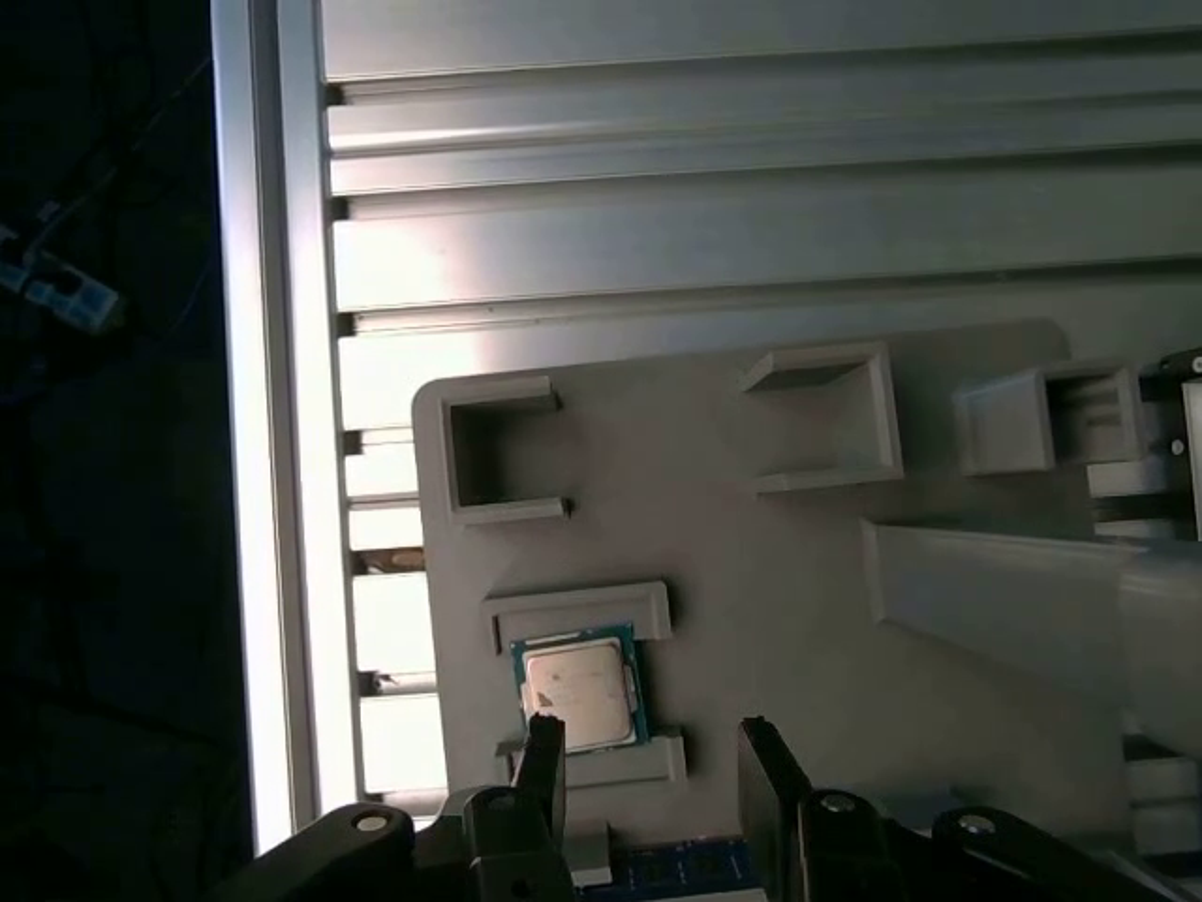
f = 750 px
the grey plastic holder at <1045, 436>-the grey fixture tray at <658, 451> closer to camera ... the grey plastic holder
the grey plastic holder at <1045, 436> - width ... 28 millimetres
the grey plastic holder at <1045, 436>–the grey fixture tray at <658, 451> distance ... 111 millimetres
